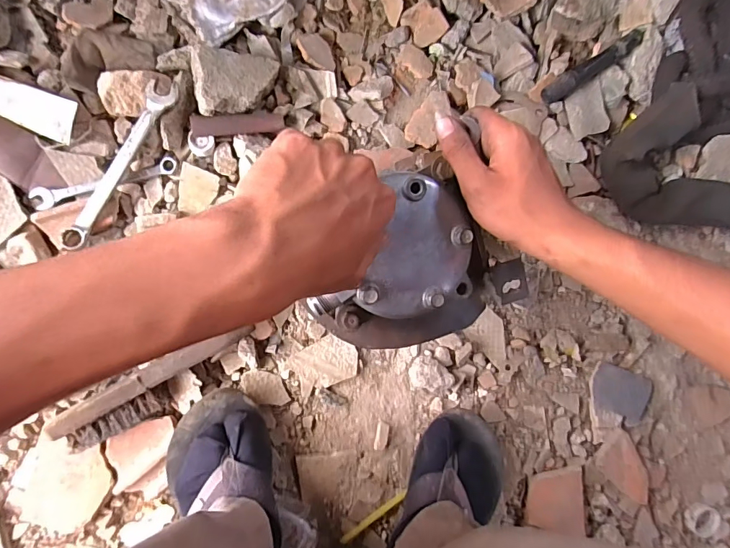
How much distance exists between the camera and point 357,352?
1.727 feet

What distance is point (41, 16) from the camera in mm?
473

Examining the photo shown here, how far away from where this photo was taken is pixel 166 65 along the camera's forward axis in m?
0.49

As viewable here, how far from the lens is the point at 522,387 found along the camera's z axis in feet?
1.82

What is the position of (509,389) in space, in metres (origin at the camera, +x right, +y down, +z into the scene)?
(0.183, 0.147, 0.552)

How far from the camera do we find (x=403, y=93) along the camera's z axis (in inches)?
21.55

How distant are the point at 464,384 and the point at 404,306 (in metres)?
0.24

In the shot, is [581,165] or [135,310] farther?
[581,165]

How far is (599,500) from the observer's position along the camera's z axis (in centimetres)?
56.4

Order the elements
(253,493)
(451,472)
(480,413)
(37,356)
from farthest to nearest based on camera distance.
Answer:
(480,413) → (451,472) → (253,493) → (37,356)

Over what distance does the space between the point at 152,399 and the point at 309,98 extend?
387mm

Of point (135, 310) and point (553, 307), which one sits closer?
point (135, 310)

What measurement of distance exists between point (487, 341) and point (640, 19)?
446 mm

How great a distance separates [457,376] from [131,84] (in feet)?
1.65

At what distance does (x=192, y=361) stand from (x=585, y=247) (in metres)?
0.40

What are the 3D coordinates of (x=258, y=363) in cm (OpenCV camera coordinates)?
(-12.6, 10.6, 51.2)

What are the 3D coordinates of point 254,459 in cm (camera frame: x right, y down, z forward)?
(-11.6, 19.5, 45.4)

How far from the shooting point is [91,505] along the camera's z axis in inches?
18.80

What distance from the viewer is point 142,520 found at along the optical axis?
493 mm

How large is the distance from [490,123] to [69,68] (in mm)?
444

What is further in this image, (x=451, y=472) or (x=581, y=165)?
(x=581, y=165)

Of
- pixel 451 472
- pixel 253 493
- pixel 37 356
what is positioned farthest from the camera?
pixel 451 472

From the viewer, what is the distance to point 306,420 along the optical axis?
520 millimetres
